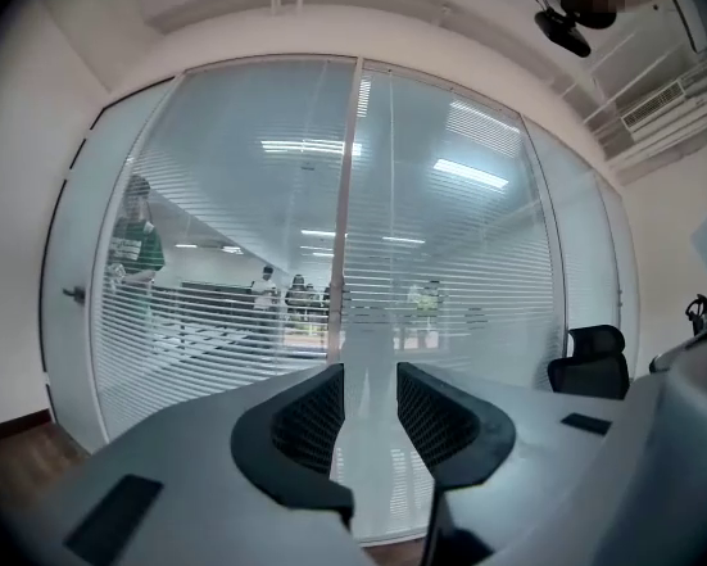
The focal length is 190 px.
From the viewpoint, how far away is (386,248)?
0.571m

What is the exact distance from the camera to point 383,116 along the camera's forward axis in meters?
0.599

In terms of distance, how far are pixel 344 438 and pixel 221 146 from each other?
104.7cm

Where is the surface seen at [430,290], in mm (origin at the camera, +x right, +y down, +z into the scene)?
(241, 26, 577)

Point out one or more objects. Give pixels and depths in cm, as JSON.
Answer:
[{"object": "blinds", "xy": [229, 318], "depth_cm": 50.4}, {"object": "vertical frame post", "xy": [343, 189], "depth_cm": 56.1}]

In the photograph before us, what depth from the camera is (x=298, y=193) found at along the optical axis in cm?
54.4

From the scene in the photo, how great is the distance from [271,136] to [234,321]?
613 mm

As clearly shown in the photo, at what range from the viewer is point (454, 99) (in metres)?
0.648

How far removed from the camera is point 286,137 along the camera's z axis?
21.68 inches

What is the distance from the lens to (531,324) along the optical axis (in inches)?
23.62

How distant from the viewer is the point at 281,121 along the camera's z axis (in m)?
0.551

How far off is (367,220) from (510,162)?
79.0 centimetres

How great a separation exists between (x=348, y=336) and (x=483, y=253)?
547 mm

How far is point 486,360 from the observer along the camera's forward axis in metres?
0.578

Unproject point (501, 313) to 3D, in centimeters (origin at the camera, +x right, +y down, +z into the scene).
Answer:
(53.7, 12.0, 59.4)
